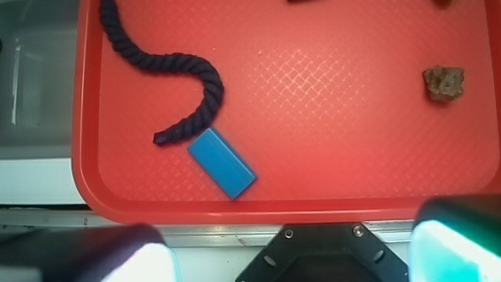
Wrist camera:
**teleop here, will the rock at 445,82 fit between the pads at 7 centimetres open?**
Yes

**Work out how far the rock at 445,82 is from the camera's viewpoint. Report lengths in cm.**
About 28.3 centimetres

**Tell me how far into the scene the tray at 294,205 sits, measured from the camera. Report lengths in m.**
About 0.288 metres

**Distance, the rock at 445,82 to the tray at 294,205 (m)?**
About 0.173 metres

